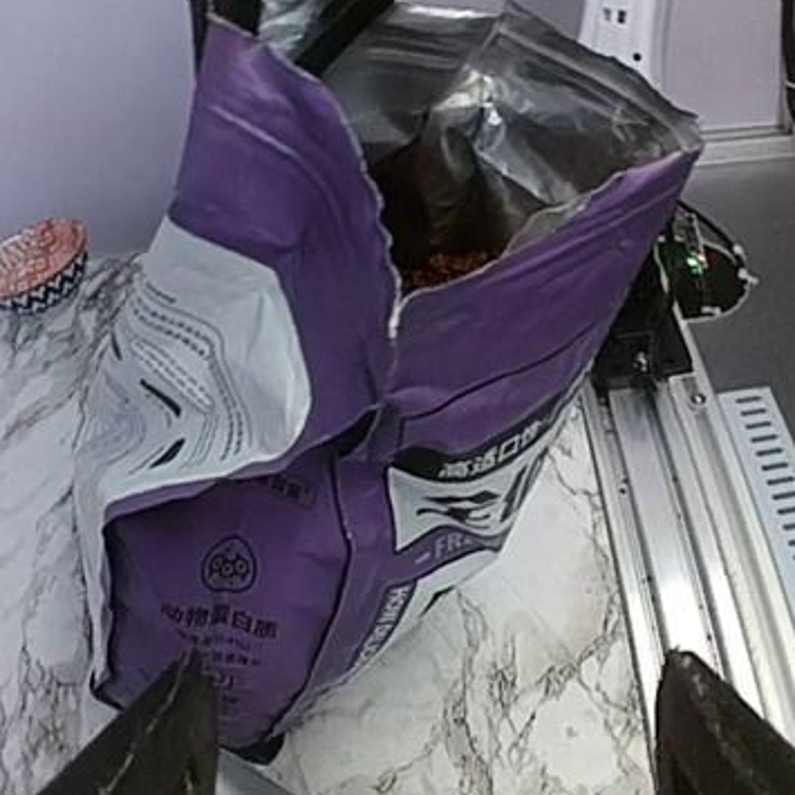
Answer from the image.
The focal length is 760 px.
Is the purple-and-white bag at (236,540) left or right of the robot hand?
Should be left.
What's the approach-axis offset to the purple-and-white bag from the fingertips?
It's 11.1 cm.
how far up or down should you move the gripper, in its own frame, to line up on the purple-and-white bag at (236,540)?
It's 7.4 cm down in the gripper's frame.
